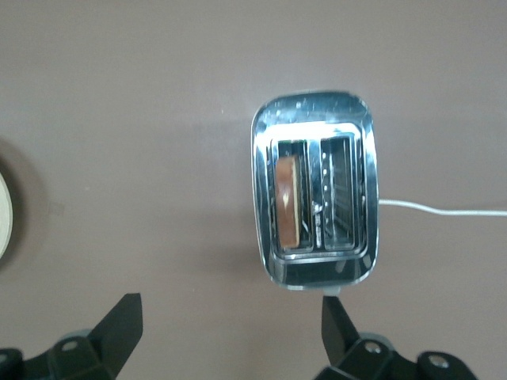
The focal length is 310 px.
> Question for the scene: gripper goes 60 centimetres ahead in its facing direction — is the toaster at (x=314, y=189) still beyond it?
no
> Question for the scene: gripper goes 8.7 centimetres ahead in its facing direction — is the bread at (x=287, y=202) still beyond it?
yes
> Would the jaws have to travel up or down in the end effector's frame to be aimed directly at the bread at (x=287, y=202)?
up
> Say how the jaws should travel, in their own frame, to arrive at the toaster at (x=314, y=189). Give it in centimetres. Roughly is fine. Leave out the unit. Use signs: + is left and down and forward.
[-9, -4, 22]
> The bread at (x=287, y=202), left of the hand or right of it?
right
